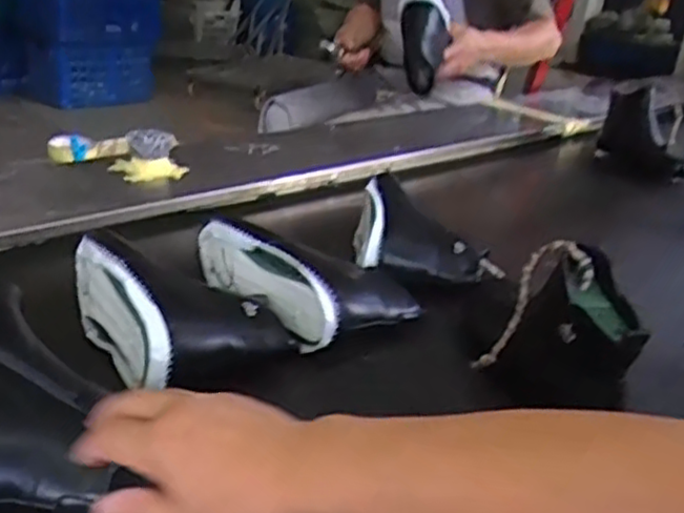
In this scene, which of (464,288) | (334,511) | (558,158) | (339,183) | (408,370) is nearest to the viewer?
(334,511)

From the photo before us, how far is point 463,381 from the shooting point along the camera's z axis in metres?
0.72

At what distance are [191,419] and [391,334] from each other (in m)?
0.40

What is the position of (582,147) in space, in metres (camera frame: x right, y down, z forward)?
(0.568, -0.256, 1.787)

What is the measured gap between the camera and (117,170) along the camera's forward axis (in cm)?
106.3

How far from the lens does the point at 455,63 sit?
1626mm

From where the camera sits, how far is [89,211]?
887 millimetres

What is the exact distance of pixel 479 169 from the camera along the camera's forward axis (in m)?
1.53

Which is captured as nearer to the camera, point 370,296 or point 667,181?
point 370,296

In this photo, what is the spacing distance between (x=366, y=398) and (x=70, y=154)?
790 mm

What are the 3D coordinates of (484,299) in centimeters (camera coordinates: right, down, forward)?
(15.6, 4.7, 81.2)

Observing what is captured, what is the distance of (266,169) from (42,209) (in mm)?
442

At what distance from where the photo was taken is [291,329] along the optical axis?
73.6cm

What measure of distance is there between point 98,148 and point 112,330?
734mm

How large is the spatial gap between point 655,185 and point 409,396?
1.04 metres

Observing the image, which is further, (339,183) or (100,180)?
(339,183)

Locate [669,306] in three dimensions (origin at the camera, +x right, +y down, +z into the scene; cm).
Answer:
(47.8, 7.3, 109.9)

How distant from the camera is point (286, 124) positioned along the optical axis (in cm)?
175.2

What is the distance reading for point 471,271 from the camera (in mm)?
862

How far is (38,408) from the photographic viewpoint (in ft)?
1.66

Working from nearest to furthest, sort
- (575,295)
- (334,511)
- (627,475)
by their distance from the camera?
1. (627,475)
2. (334,511)
3. (575,295)

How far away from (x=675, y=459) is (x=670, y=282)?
33.33 inches

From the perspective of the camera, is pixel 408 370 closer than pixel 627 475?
No
